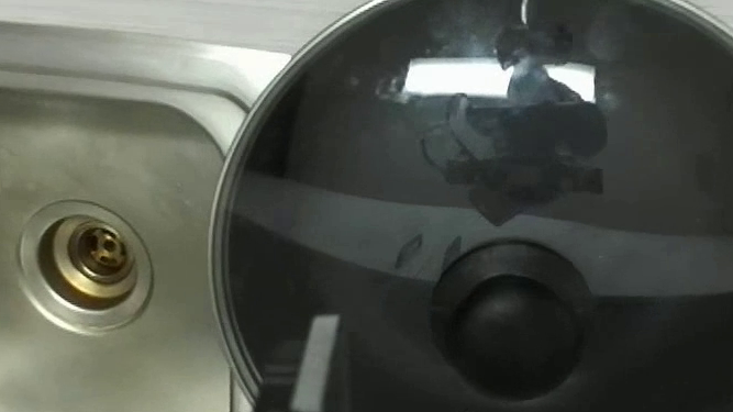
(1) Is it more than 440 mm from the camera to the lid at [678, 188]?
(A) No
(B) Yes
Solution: A
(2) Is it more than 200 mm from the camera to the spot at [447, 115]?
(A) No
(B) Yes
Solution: B
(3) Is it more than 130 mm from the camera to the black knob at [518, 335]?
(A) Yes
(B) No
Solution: A
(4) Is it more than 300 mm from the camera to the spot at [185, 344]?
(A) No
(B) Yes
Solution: B
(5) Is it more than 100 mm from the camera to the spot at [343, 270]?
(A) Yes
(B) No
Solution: A
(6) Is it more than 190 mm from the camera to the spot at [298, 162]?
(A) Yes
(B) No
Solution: A
